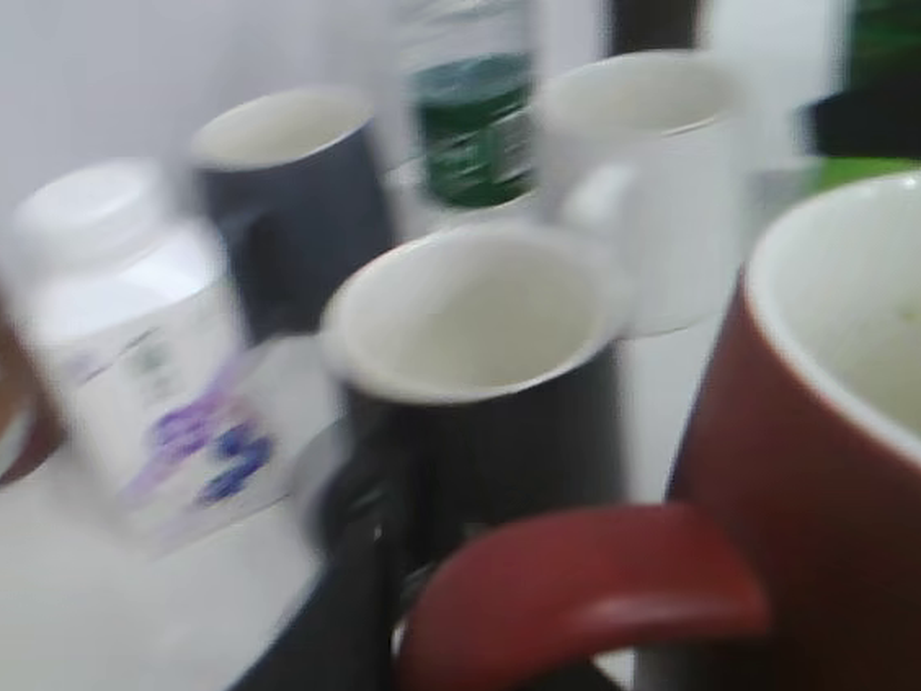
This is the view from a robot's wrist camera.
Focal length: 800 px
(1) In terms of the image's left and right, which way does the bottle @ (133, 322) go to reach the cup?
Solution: Right.
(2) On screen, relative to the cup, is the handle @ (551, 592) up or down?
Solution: Down.
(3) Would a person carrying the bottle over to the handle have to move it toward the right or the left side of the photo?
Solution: Right.
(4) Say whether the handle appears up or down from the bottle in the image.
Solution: Down.
